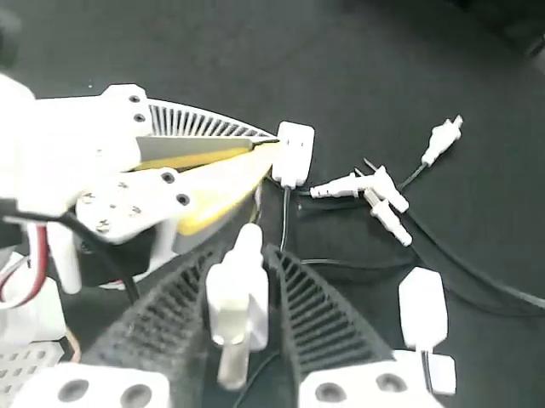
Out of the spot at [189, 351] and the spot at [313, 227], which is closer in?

the spot at [189, 351]

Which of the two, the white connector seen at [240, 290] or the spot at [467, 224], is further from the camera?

the spot at [467, 224]

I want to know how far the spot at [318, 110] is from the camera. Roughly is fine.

approx. 358 mm

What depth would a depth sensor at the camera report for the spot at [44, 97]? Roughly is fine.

approx. 342 mm

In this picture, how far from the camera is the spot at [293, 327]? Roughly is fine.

approx. 93 mm

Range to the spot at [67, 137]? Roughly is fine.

approx. 135 mm

